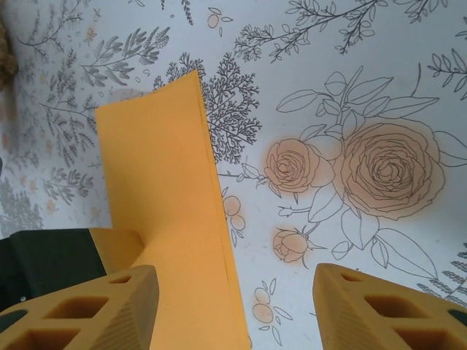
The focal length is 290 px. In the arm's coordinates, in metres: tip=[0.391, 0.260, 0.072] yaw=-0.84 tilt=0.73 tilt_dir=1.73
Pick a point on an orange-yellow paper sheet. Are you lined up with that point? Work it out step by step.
Orange-yellow paper sheet: pixel (161, 176)
Going straight down, the gripper lands at: (306, 236)
Gap right in the image ~ -0.100 m
Gap up in the image ~ 0.024 m
Image right, in the arm's axes = (cos(yaw), sin(yaw)) = (cos(-0.84), sin(-0.84)) = (0.667, -0.745)
Image up, in the arm's axes = (-sin(yaw), cos(yaw)) = (0.745, 0.667)
Move = gap right * image right + gap up * image up = -0.100 * (0.667, -0.745) + 0.024 * (0.745, 0.667) = (-0.049, 0.091) m
Goal = tip + move = (0.391, 0.260) + (-0.049, 0.091) = (0.342, 0.351) m
Distance to move = sqrt((-0.049)**2 + 0.091**2) = 0.103 m
Lined up (within 0.02 m)? 0.103 >= 0.02, so no
